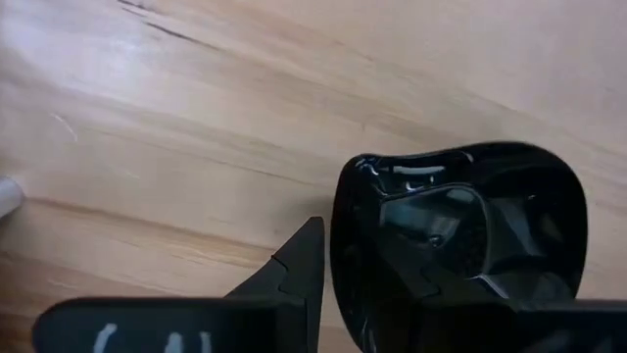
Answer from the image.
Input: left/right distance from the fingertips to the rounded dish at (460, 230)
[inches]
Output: right by 1.8
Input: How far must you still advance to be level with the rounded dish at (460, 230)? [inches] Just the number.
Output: 0.4
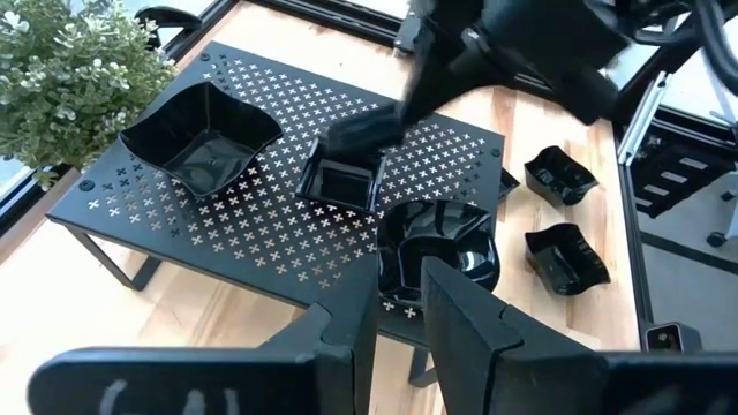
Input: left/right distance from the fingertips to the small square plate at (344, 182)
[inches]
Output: left by 1.3
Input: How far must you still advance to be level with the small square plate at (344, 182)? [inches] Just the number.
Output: 7.7
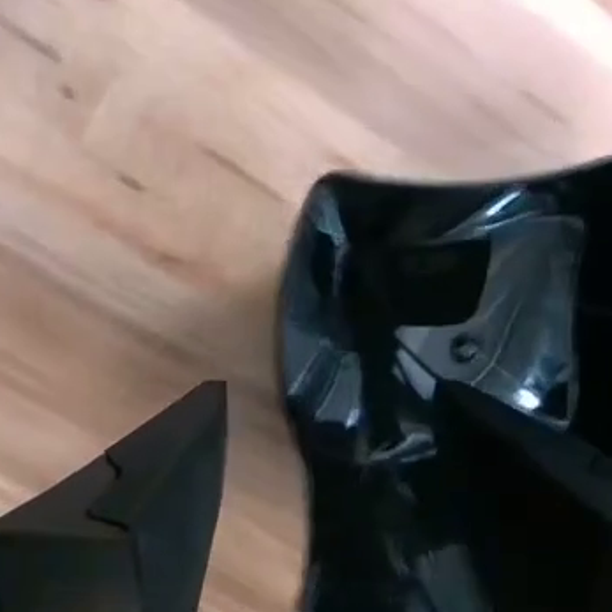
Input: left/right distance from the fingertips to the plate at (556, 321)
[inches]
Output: right by 1.8
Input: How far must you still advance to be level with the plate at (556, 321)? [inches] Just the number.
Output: 0.6
